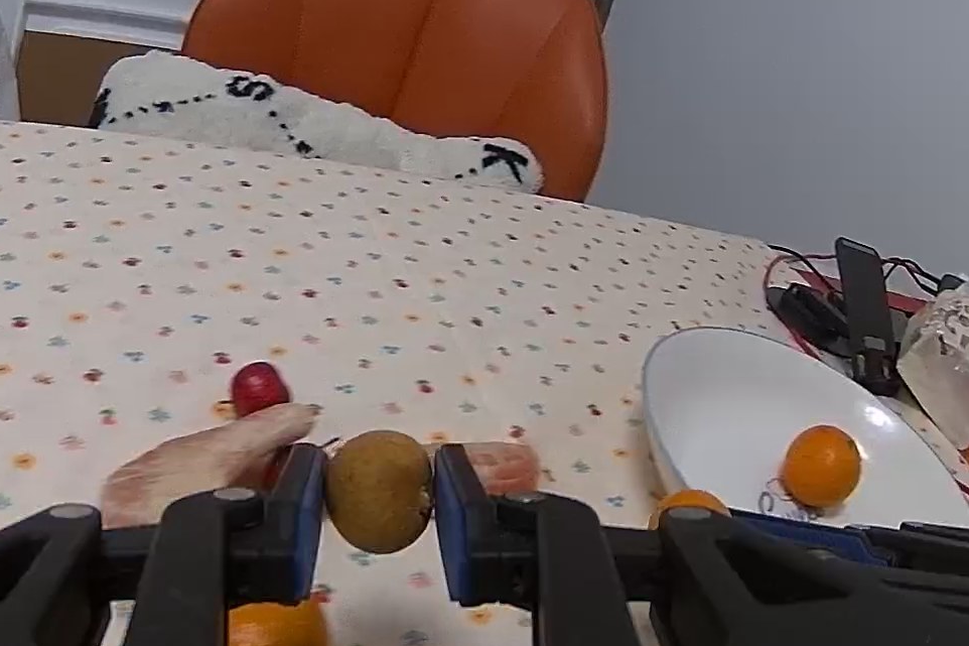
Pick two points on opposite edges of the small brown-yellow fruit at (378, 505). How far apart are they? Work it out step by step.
True size ≈ 2.5 cm
Edge pixels: (378, 430), (378, 552)
Apparent size = 552 - 430 = 122 px
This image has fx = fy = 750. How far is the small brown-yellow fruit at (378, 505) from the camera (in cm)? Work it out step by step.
Distance from the camera = focal length * true size / apparent size = 750 * 2.5 / 122 = 15.4 cm
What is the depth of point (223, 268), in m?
0.367
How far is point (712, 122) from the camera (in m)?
1.381
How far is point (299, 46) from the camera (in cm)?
82.2
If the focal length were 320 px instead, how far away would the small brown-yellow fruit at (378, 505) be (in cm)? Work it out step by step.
Distance from the camera = focal length * true size / apparent size = 320 * 2.5 / 122 = 6.6 cm
